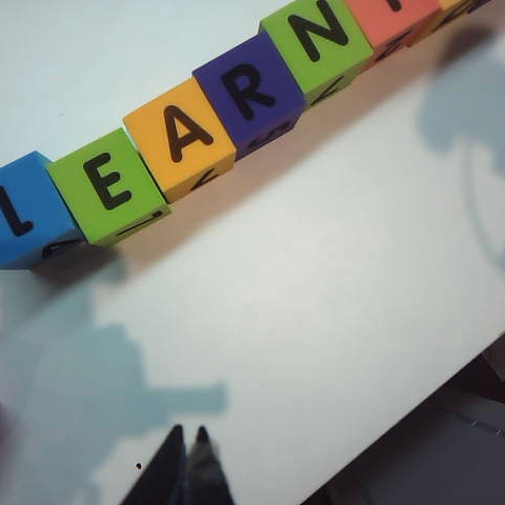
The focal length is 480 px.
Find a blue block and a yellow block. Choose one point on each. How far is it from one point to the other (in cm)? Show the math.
Blue block: at (21, 220), depth ≈ 26.7 cm
Yellow block: at (185, 146), depth ≈ 27.5 cm
Offset across the image ≈ 10.0 cm
Depth offset = 27.5 - 26.7 = 0.8 cm
Straight-line distance = √(offset across the image² + depth offset²) = √(10.0² + 0.8²) = 10.0 cm
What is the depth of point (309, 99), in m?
0.302
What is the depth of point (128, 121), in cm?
27.2
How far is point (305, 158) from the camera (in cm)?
33.1
